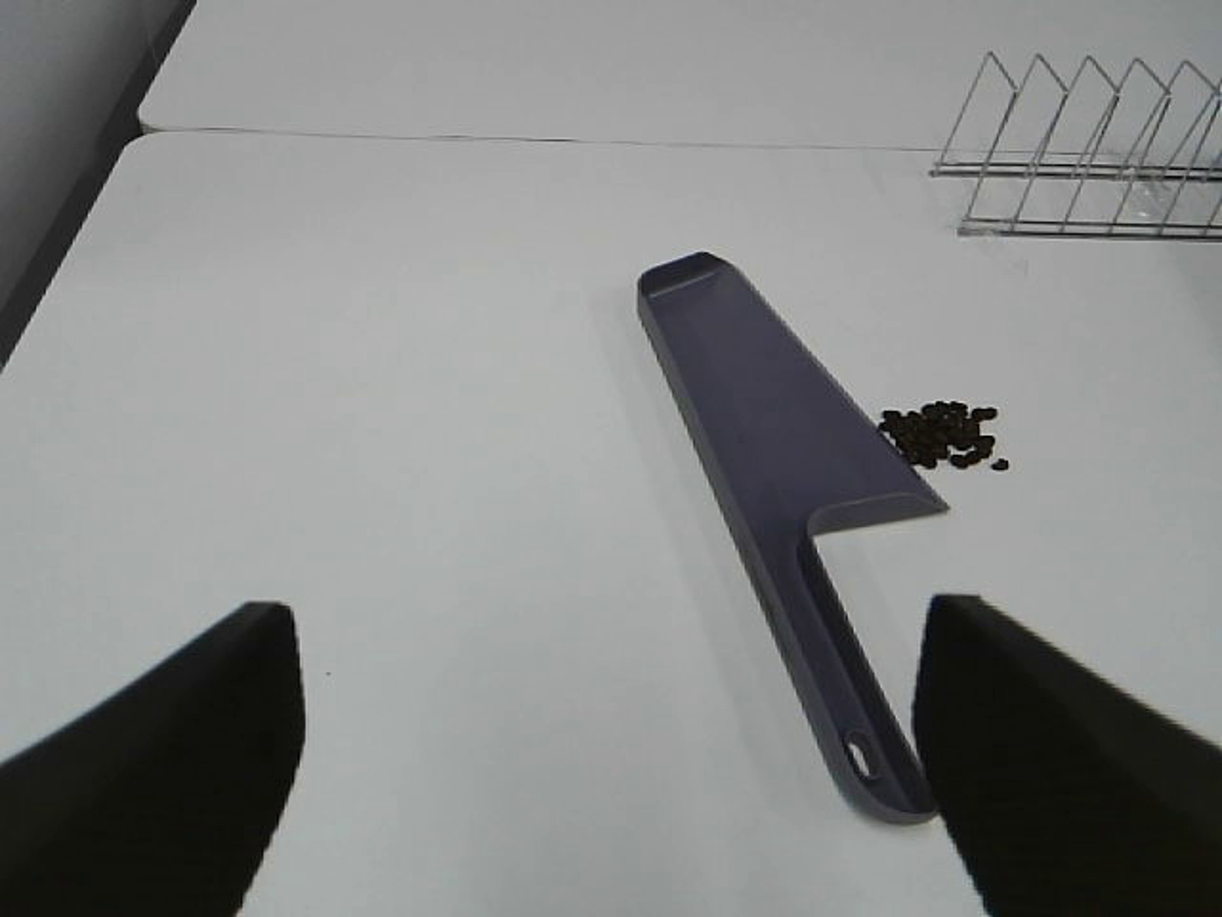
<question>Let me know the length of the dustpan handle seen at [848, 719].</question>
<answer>Approx. 11.5 centimetres.</answer>
